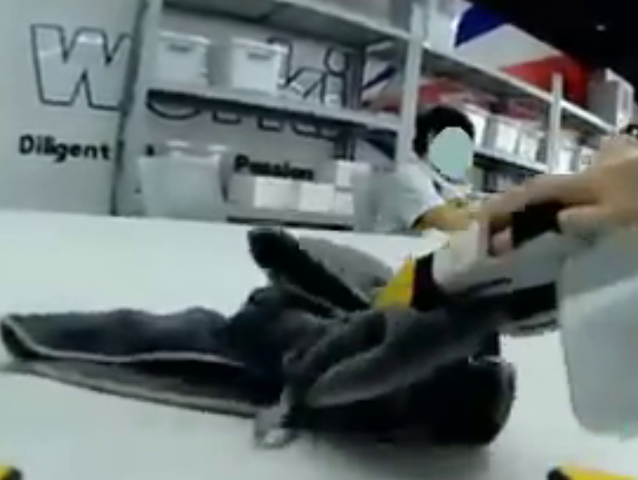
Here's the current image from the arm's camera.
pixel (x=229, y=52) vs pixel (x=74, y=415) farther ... pixel (x=229, y=52)
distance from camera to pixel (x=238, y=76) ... 2.21 m
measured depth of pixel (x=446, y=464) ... 0.26 m
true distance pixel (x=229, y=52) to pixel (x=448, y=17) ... 1.55 m
